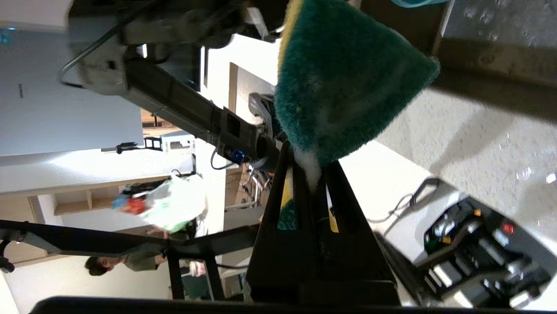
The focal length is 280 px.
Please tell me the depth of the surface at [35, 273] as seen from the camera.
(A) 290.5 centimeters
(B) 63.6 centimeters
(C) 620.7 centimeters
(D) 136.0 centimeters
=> (A) 290.5 centimeters
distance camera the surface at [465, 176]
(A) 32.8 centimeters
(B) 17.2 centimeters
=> (A) 32.8 centimeters
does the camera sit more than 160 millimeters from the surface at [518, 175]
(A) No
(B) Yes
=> (B) Yes
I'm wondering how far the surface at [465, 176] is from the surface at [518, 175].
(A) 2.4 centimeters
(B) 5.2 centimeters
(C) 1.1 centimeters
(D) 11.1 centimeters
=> (B) 5.2 centimeters
